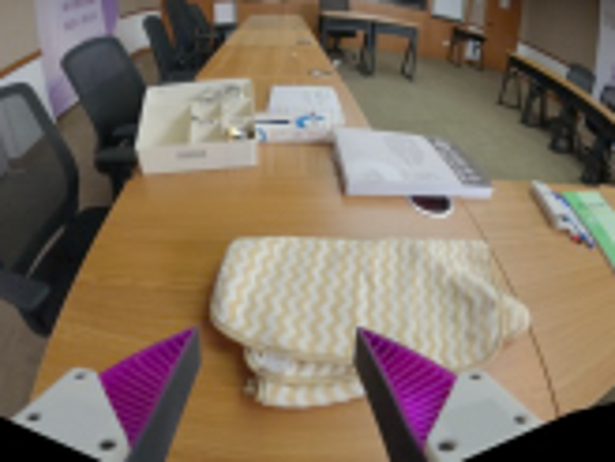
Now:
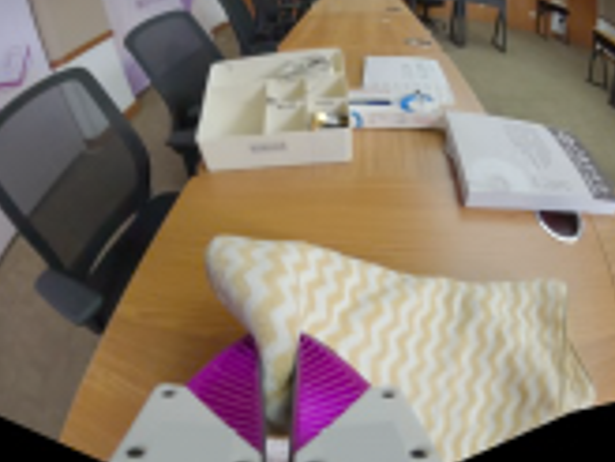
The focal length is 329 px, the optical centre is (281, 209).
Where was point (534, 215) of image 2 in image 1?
[407, 200]
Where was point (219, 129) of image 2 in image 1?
[152, 140]
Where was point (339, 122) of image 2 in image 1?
[247, 135]
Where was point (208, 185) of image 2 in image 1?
[142, 186]
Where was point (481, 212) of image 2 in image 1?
[360, 198]
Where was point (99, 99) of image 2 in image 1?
[37, 113]
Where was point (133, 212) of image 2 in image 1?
[62, 224]
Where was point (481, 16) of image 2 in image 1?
[391, 47]
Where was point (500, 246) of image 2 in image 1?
[375, 220]
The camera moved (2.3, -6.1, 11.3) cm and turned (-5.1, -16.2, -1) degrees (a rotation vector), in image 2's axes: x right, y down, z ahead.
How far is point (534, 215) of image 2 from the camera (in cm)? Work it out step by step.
Same point in image 1: (407, 200)
Lens distortion: too large to triangulate
Depth by eye ≈ 31.9 cm
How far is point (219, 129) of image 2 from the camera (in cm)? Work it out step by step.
Same point in image 1: (152, 140)
Lens distortion: too large to triangulate
Depth by eye ≈ 49.4 cm
